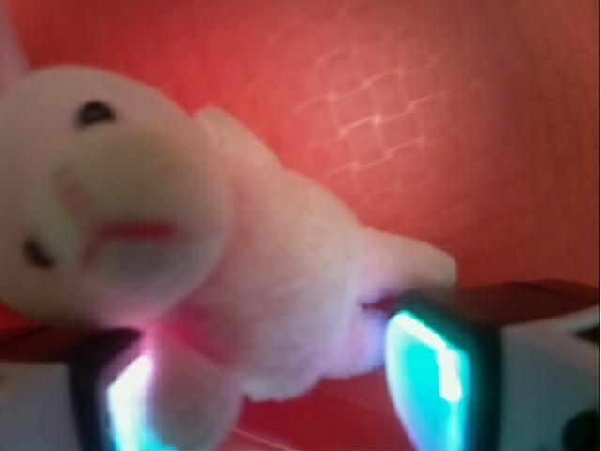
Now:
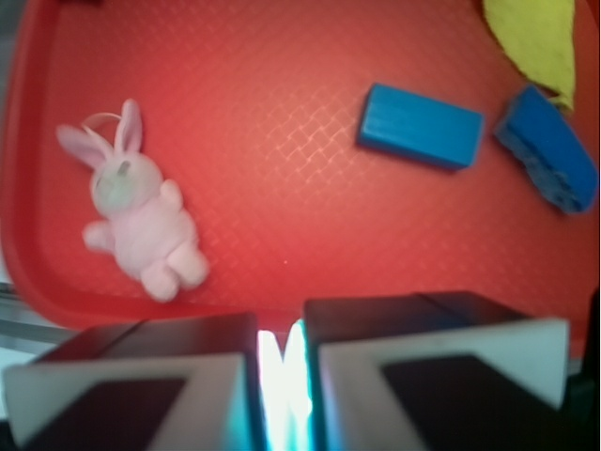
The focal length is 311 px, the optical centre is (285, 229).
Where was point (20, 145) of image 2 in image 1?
out of view
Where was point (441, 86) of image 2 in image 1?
out of view
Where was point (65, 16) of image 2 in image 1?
out of view
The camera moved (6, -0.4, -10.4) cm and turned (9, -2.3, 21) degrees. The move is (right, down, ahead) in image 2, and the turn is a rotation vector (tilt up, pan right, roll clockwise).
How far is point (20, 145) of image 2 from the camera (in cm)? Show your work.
In image 1: out of view, so can't triangulate
Depth by eye ≈ 17.1 cm
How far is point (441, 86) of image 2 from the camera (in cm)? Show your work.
In image 1: out of view, so can't triangulate
Depth by eye ≈ 17.9 cm
